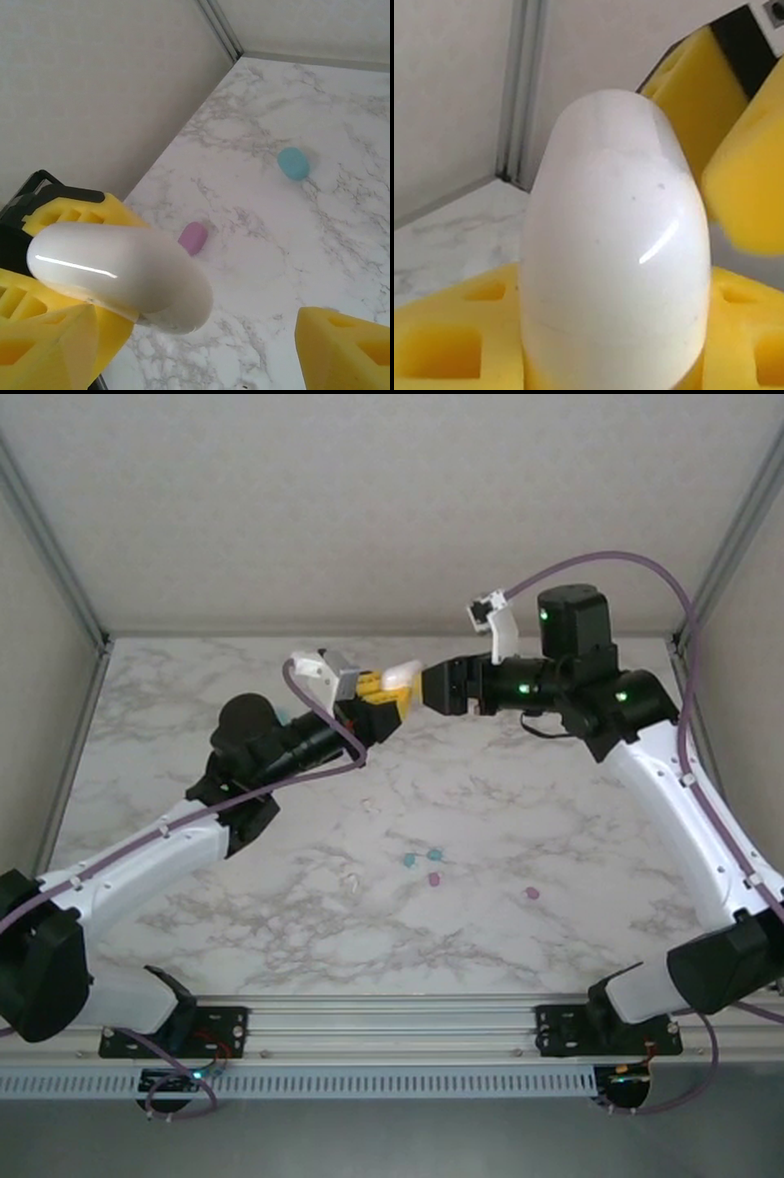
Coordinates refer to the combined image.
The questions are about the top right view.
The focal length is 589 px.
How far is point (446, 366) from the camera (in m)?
0.07
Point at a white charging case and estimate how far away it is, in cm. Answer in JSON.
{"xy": [614, 270], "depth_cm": 5.9}
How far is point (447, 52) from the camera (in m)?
0.71
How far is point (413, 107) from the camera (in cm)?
69.3
